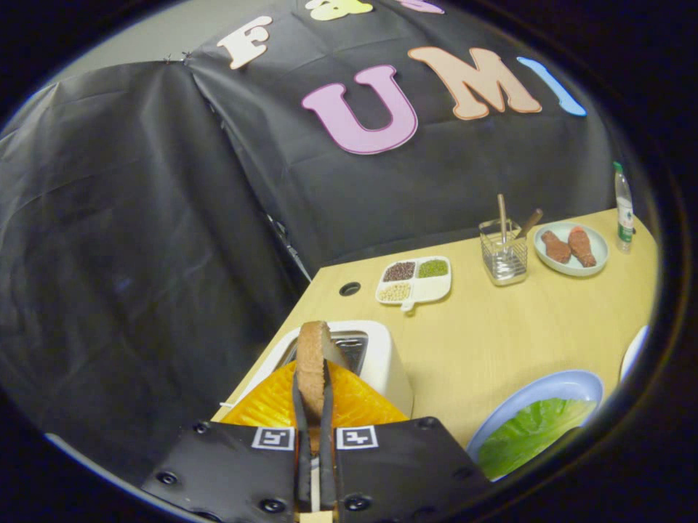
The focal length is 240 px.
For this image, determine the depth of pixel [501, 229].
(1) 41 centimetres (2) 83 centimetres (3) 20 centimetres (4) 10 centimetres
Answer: 1
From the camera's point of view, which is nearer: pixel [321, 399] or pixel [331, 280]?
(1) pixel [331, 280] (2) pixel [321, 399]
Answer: 2
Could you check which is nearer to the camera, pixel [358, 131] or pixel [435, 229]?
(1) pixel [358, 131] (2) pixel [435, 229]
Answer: 1
